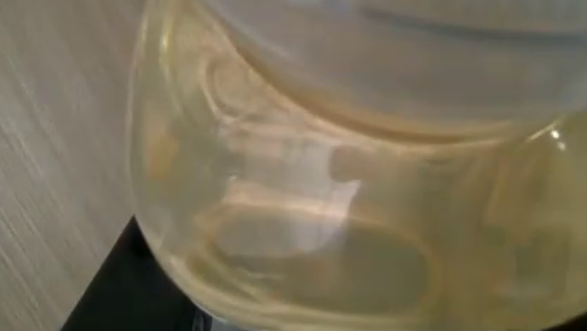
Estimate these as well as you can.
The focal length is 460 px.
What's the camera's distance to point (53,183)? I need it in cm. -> It's about 35.2 cm away.
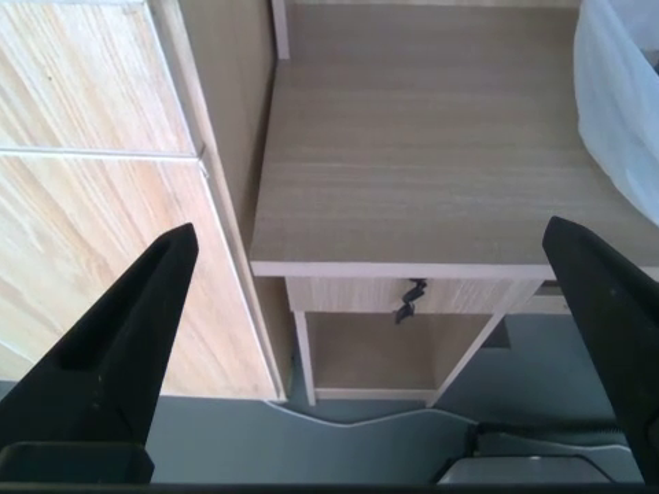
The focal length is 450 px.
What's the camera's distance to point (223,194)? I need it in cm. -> It's about 42.2 cm away.
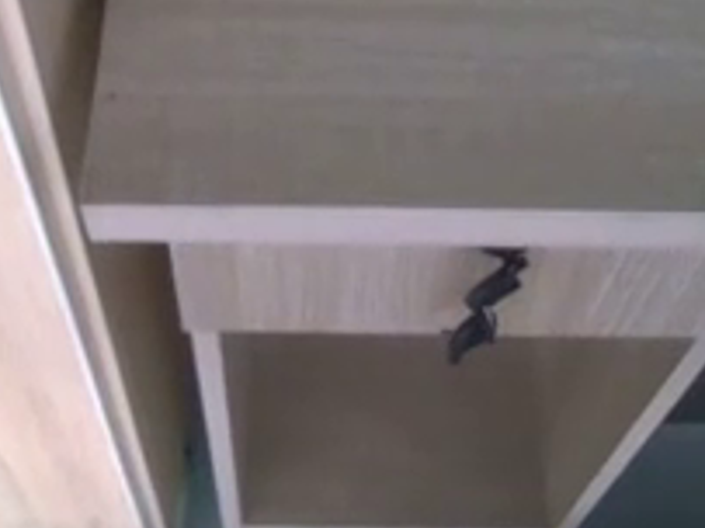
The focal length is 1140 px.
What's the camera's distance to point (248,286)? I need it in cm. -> It's about 52.6 cm away.
